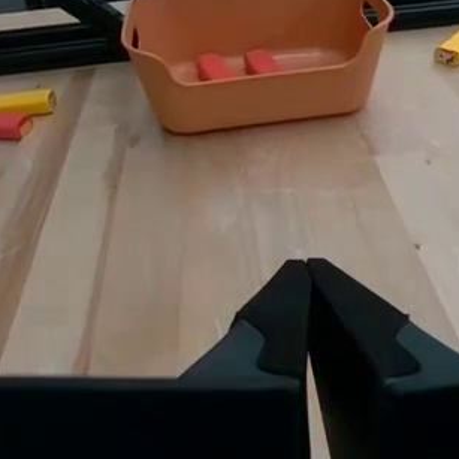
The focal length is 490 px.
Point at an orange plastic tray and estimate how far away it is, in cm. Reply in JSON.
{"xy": [253, 100], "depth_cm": 36.8}
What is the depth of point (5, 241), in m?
0.315
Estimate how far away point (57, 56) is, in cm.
49.7
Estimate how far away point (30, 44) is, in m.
0.520
